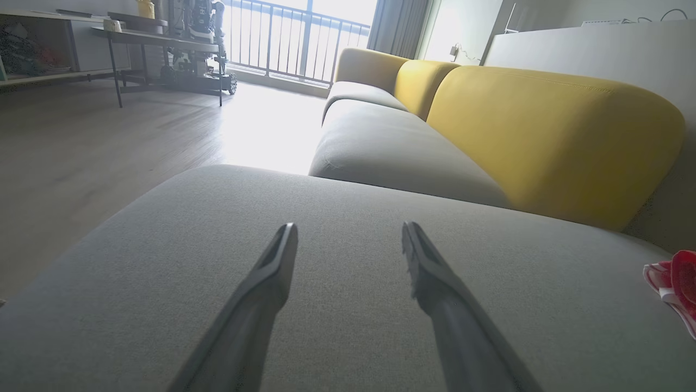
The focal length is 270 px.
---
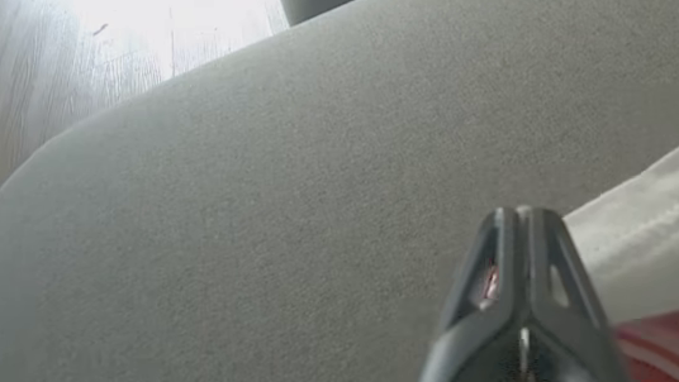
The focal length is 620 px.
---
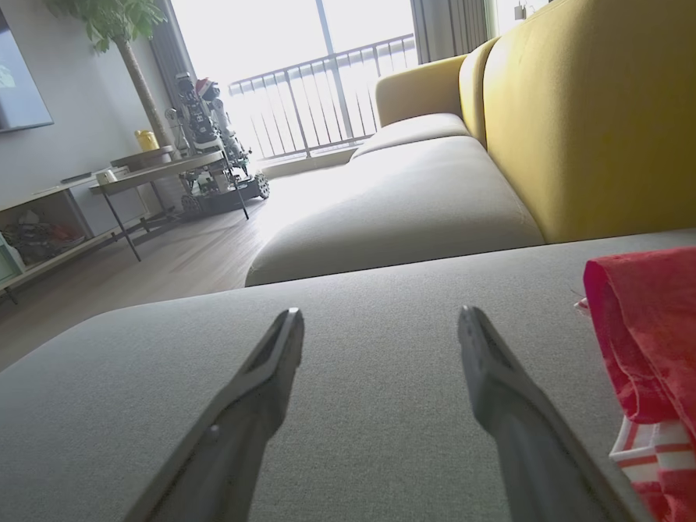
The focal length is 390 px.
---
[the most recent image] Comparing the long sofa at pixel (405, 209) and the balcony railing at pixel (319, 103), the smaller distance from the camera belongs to the long sofa.
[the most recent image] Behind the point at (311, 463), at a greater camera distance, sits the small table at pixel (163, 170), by 2.13 m.
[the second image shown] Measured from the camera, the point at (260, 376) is 0.26 m away.
